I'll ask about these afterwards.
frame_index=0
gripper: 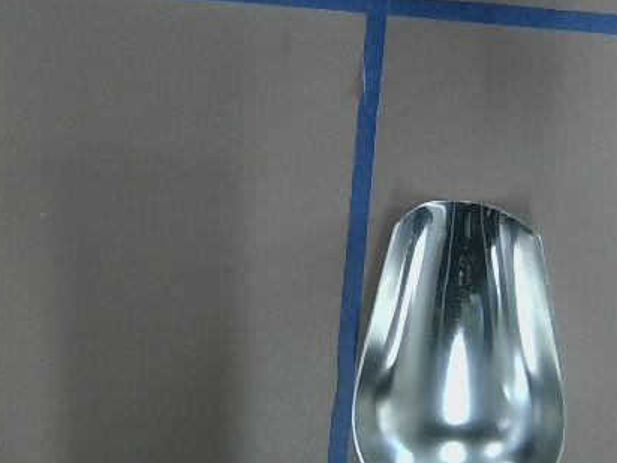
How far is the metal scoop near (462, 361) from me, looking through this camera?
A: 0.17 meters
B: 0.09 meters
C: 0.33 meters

C

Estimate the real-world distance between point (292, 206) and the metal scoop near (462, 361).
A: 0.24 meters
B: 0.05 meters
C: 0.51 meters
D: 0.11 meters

D

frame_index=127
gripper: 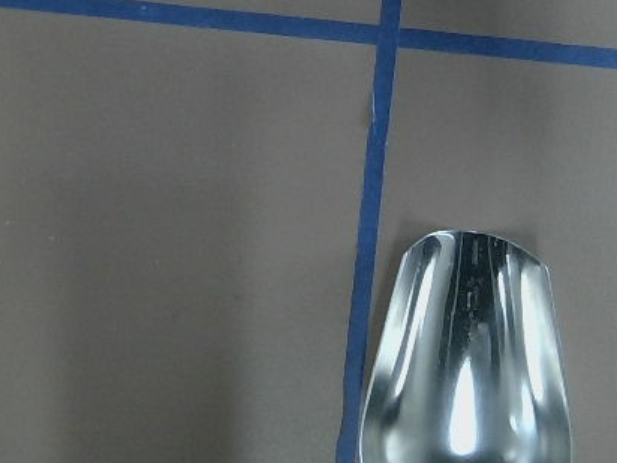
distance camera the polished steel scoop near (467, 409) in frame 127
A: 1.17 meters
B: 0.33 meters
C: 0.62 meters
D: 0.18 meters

B

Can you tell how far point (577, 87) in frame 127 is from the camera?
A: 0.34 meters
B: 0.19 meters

A

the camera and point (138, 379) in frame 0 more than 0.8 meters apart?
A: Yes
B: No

B

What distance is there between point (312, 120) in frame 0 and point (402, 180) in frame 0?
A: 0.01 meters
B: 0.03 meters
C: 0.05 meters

C

